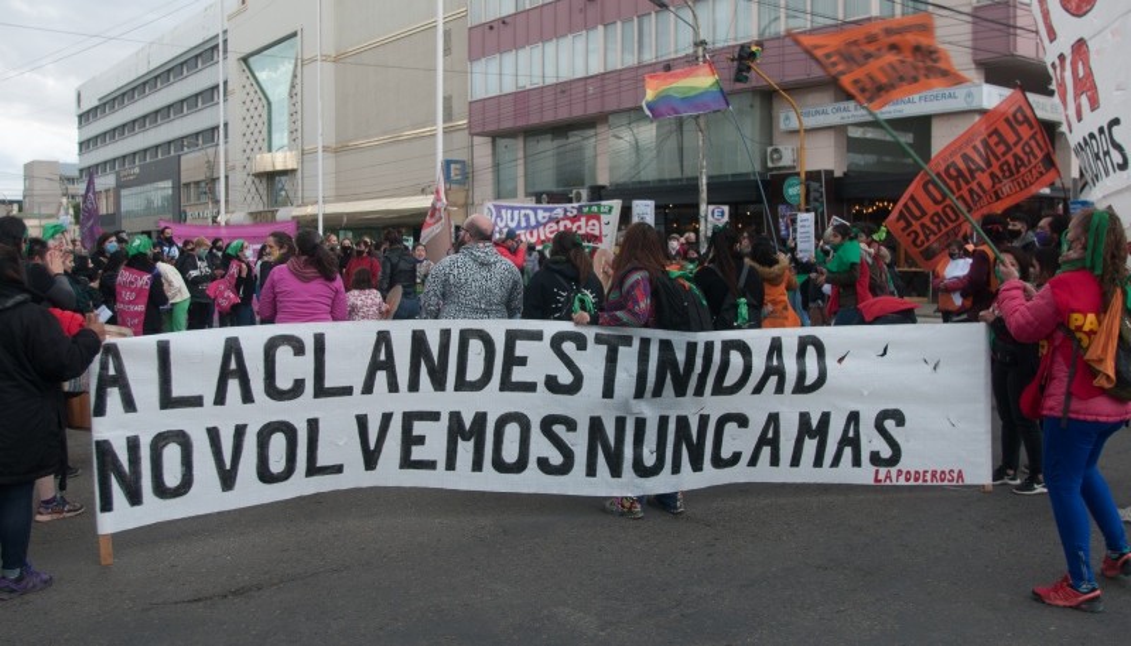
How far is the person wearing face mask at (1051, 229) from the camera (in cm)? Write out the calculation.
Edge pixels: (1054, 213), (1054, 248)
Actual span ≈ 23.8 cm
Span in pixels = 248 - 213 = 35 px
Focal length ≈ 960 px
Distance from the camera = focal length * actual span / span in pixels = 960 * 23.8 / 35 = 652.8 cm
